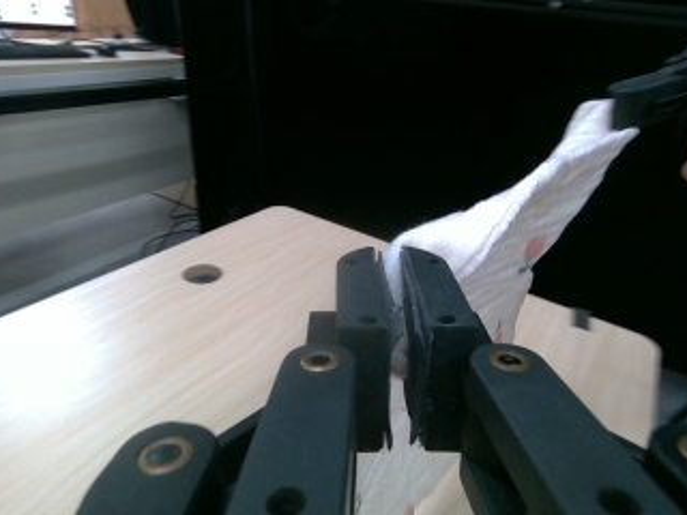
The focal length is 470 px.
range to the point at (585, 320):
0.58 metres
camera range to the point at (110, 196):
1.83 metres
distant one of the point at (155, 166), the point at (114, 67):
the point at (155, 166)
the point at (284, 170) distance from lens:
1.40 metres
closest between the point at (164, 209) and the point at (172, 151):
the point at (172, 151)
